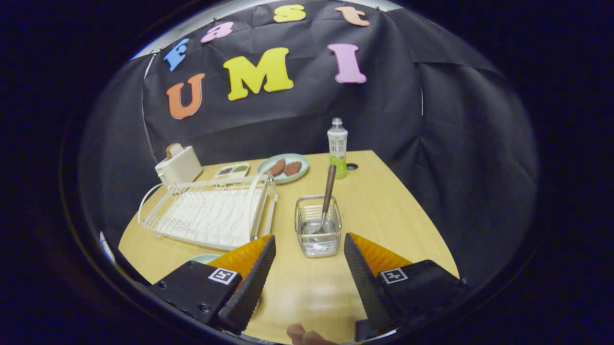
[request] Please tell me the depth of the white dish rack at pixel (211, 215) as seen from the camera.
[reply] 14.0 inches.
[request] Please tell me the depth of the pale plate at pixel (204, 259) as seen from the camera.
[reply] 8.6 inches.
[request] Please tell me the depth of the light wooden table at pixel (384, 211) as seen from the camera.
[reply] 14.2 inches.
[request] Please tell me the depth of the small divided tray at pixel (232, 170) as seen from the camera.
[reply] 24.7 inches.
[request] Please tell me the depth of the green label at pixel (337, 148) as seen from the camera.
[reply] 16.8 inches.
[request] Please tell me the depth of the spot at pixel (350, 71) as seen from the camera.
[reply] 21.6 inches.
